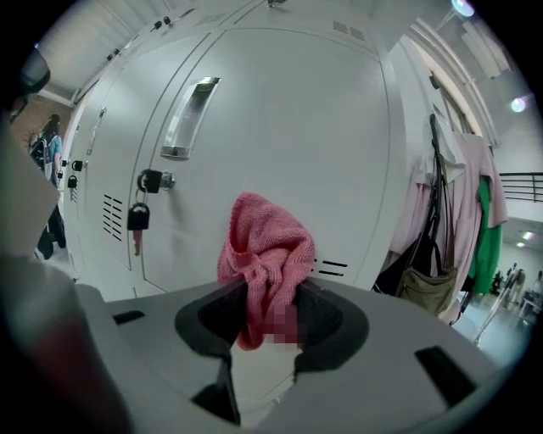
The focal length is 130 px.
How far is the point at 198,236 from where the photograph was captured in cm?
11.7

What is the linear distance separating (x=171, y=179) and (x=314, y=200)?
14.4 centimetres

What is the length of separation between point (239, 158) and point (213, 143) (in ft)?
0.106

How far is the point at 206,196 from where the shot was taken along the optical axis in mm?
113

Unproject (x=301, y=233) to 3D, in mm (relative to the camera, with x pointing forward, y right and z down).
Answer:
(98, 23, 15)

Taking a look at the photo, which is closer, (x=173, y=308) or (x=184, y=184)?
(x=173, y=308)

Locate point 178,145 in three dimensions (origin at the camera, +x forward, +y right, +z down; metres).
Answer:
(0.107, -0.098, -0.073)

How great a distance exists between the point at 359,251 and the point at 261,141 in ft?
0.481

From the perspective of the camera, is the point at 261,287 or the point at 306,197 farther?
the point at 306,197

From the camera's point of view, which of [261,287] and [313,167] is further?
[313,167]

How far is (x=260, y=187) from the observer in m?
0.111

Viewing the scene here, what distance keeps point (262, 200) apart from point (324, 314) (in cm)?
9.3

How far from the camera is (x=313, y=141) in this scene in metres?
0.106

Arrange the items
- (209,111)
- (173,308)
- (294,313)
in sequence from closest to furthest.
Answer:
(173,308) < (294,313) < (209,111)

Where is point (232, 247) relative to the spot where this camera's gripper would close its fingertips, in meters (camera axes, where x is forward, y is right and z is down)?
(0.002, -0.027, -0.024)

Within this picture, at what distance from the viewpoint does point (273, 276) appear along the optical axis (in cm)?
8.5

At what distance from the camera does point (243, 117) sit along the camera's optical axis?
0.344 feet

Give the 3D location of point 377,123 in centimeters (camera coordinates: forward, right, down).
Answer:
(10.1, 12.0, -10.4)

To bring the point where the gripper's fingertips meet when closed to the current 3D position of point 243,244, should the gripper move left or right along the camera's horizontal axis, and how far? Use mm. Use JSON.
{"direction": "left", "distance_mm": 17}

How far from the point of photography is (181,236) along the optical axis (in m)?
0.118

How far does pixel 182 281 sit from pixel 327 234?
0.559ft

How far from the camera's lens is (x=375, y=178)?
0.108 metres

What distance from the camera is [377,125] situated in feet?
0.334

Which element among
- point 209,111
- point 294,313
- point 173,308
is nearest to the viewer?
point 173,308

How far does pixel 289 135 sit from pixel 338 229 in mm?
100

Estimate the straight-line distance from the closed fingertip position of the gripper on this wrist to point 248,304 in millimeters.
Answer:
29

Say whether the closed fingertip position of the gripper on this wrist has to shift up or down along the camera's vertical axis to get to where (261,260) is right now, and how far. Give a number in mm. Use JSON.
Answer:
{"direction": "up", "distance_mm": 18}
